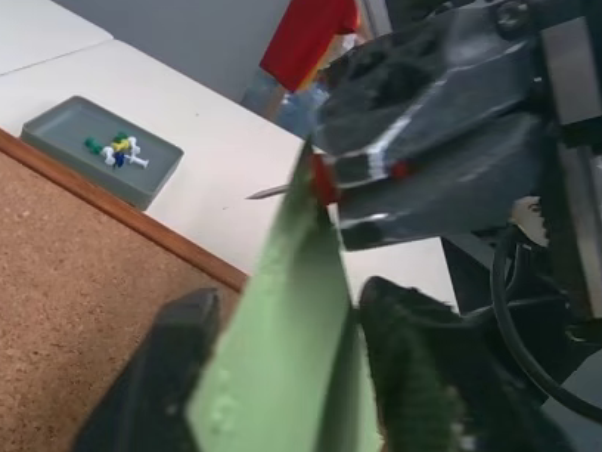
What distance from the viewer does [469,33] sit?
0.11 meters

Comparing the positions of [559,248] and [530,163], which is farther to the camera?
[559,248]

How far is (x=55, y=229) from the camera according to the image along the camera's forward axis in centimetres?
27.1

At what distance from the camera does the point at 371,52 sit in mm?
114

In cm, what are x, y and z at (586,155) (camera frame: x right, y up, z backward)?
(5.7, 1.4, -12.1)

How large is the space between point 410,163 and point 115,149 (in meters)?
0.33

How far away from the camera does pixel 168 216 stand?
1.182 feet

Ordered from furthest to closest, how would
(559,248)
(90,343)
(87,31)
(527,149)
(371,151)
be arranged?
(87,31), (90,343), (559,248), (527,149), (371,151)

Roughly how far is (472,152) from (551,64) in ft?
0.10

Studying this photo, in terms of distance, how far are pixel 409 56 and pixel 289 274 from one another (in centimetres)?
4.5

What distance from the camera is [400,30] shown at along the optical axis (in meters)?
0.12

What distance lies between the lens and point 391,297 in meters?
0.09

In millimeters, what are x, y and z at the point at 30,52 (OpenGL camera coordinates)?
(-230, 148, -479)

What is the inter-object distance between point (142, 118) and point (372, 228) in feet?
1.39

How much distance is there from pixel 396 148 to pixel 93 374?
16.8cm

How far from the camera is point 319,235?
99 millimetres

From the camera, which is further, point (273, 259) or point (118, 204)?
point (118, 204)

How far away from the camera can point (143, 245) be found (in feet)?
0.98

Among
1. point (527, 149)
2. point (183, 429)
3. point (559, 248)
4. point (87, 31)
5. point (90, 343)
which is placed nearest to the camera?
point (183, 429)

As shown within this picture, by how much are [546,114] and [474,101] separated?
0.02 m

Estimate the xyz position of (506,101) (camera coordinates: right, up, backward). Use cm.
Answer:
(3.6, 2.2, -10.6)

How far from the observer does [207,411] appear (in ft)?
0.21
